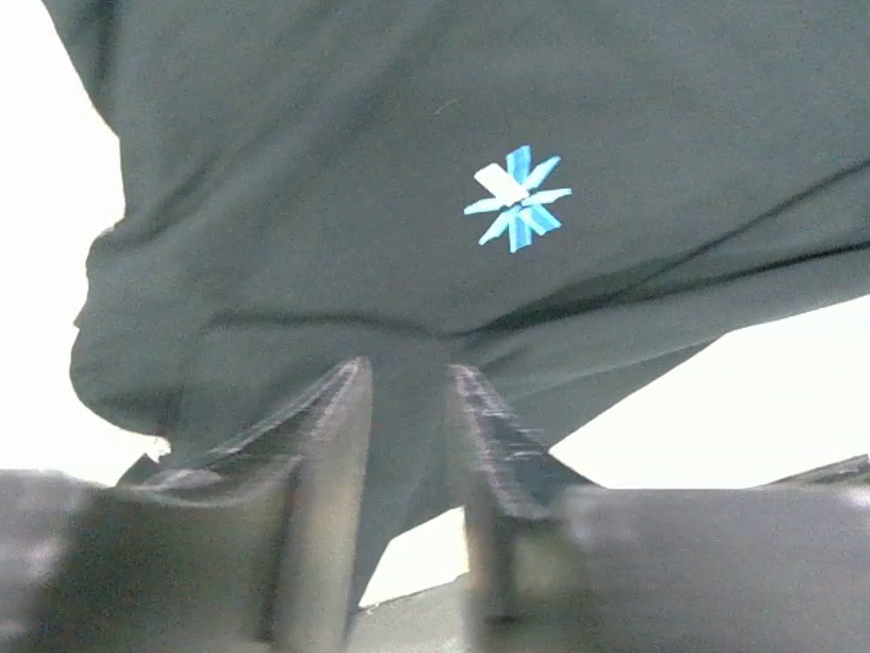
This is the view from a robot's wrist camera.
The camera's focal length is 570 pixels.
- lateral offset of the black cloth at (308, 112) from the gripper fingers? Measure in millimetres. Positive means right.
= -52
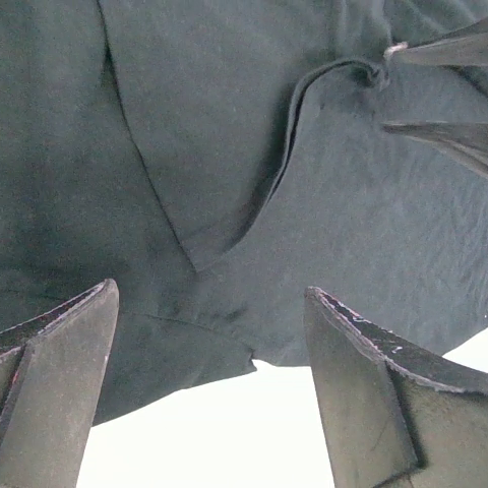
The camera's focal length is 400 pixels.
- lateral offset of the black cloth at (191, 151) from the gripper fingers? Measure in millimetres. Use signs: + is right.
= -15
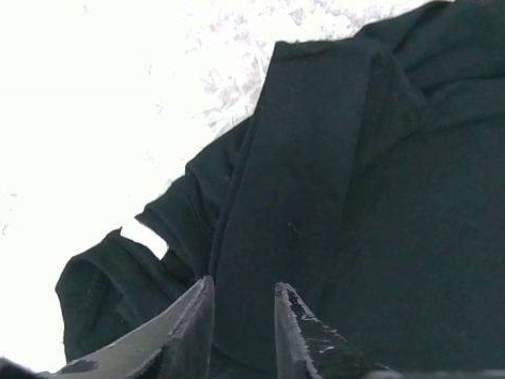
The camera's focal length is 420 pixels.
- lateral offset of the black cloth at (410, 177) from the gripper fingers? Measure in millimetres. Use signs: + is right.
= 106
